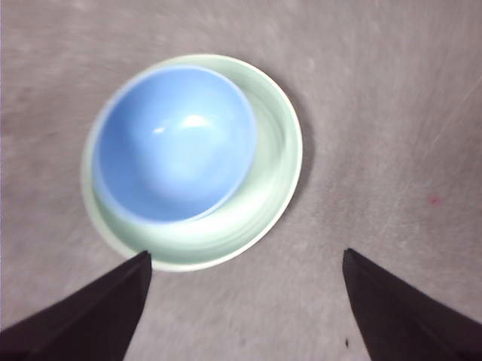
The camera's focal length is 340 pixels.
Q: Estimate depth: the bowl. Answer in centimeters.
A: 33.4 cm from the camera.
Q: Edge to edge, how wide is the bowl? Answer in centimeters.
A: Around 13.7 cm, I'd say.
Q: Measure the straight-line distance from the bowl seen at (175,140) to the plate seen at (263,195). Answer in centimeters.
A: ~10.6 cm
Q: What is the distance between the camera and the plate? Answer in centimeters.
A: It's roughly 30.1 cm from the lens.
